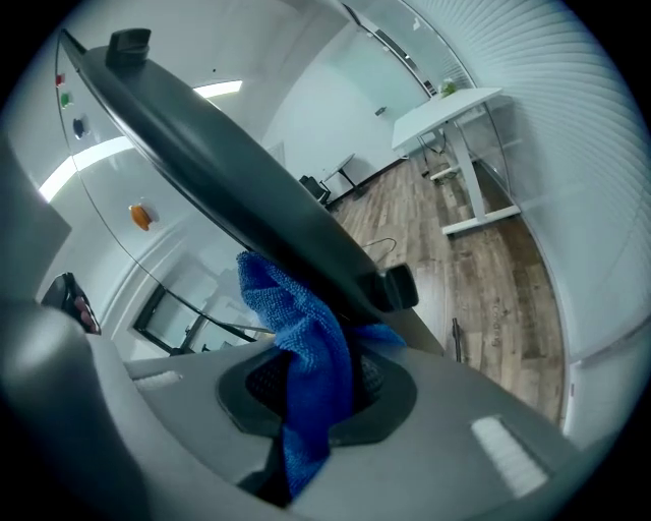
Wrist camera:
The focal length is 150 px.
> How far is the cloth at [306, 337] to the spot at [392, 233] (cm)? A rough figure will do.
142 cm.
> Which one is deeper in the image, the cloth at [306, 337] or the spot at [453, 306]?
The spot at [453, 306].
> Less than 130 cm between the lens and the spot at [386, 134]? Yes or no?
No.
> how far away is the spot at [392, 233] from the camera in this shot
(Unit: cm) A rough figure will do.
132 cm.
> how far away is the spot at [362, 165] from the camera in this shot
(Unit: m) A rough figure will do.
2.36 m.
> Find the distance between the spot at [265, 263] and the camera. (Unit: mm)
80 mm.
